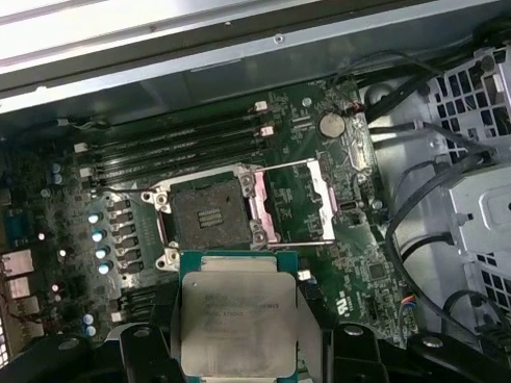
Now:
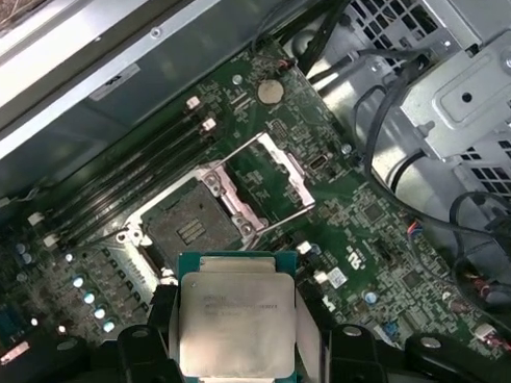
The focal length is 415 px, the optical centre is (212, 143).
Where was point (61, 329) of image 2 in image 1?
[62, 253]
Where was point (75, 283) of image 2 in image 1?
[90, 218]
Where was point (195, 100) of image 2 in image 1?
[263, 104]
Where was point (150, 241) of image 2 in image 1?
[170, 211]
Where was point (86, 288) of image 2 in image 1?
[97, 227]
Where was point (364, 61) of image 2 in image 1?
[425, 134]
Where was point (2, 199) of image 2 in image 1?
[63, 119]
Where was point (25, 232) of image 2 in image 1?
[65, 155]
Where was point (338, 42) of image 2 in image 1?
[409, 107]
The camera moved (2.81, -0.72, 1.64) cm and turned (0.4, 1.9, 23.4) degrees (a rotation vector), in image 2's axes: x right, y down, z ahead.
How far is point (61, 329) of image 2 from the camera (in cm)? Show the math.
Match in image 1: (62, 253)
Lens distortion: small
Without the rotation = (62, 253) rotated by (-0.4, -1.9, -23.4) degrees = (104, 311)
Disparity in x = 104 - 61 = 43 px
Pixels from centre = 104 - 212 = -108 px
Depth = (focal length * move right - pixels from centre * move ahead) / disparity = (415 * 2.81 - (-108) * 1.64) / 43 = (1166.15 - (-177.12)) / 43 = 1343.27 / 43 = 31.2 cm
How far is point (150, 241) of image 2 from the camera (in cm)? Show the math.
Match in image 1: (170, 211)
Lens distortion: small
Without the rotation = (170, 211) rotated by (-0.4, -1.9, -23.4) degrees = (188, 228)
Disparity in x = 188 - 150 = 38 px
Pixels from centre = 188 - 212 = -24 px
Depth = (focal length * move right - pixels from centre * move ahead) / disparity = (415 * 2.81 - (-24) * 1.64) / 38 = (1166.15 - (-39.36)) / 38 = 1205.51 / 38 = 31.7 cm
